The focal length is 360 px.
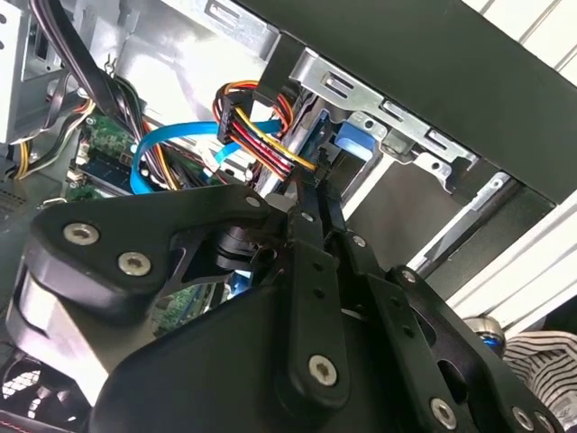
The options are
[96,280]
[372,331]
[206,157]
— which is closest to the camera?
[96,280]

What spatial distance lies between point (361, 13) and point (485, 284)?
380mm

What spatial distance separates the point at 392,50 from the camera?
121 millimetres

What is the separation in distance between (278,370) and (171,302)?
15.40 inches

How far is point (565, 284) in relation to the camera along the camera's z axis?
394 mm

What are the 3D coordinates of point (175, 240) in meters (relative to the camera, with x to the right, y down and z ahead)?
(-0.027, 0.006, 0.085)

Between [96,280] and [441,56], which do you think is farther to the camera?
[441,56]

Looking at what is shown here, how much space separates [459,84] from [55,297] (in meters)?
0.134

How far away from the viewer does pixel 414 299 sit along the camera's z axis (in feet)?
0.355

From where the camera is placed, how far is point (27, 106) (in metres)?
0.223

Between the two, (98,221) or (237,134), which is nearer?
(98,221)

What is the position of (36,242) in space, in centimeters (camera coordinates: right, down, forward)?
(-4.6, 0.5, 6.5)

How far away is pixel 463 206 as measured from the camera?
6.13 inches

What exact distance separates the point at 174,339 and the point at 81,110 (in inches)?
11.08

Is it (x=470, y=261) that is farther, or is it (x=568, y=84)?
(x=470, y=261)

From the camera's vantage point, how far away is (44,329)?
0.229 feet

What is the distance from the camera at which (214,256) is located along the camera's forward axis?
0.107 metres

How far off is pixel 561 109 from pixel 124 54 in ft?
0.991

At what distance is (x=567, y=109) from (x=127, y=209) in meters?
0.150

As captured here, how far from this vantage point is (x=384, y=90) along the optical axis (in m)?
0.127

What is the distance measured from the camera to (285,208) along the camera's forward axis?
0.124 meters

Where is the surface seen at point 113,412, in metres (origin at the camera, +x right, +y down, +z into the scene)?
(-0.025, 0.029, 0.051)

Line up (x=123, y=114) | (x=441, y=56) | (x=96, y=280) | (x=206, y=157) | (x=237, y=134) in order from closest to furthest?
(x=96, y=280) → (x=441, y=56) → (x=237, y=134) → (x=123, y=114) → (x=206, y=157)
